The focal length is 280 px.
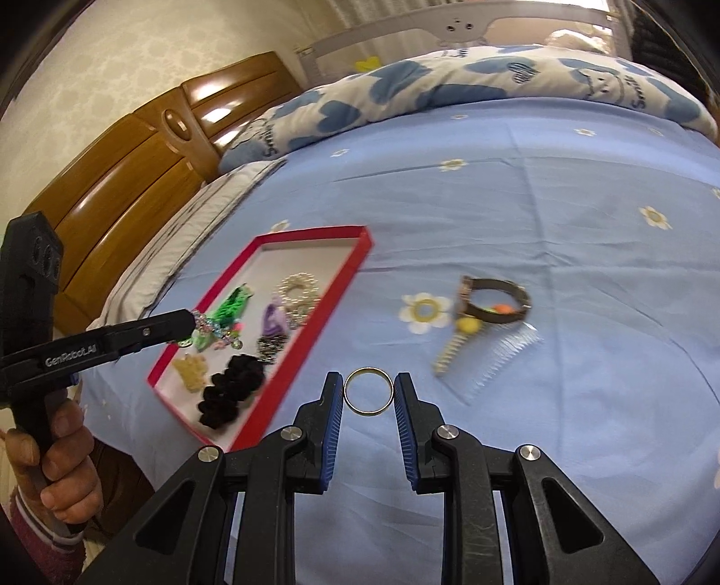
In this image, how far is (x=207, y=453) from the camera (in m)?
0.063

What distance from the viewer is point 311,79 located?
1.276 meters

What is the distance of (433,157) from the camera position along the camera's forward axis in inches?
17.26

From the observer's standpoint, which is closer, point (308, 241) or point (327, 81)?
point (308, 241)

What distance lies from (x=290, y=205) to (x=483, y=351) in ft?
1.544

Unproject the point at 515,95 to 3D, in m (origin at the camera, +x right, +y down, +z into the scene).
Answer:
(0.411, -0.591, 0.511)

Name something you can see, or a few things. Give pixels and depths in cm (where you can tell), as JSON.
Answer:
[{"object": "tray", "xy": [287, 373], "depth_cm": 22.6}, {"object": "thin gold ring", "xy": [369, 390]}, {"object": "dark bangle", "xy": [495, 297]}, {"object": "clear comb", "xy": [499, 354]}, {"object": "yellow-tipped spiral clip", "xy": [454, 342], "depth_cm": 20.4}, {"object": "wooden headboard", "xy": [112, 189]}]

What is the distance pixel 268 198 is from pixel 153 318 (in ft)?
1.778

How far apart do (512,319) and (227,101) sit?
148.0 cm

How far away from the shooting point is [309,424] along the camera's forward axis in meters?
0.083

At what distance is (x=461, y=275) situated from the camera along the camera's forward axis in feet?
0.824

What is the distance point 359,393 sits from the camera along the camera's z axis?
0.683ft

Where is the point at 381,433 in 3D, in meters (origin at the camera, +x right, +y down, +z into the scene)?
(0.011, 0.087, 0.180)

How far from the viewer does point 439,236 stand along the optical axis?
0.978 ft

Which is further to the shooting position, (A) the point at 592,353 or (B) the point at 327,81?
(B) the point at 327,81

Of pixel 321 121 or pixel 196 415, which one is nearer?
pixel 196 415

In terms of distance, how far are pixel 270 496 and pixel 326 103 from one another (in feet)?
3.263

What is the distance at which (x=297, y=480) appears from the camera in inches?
2.49
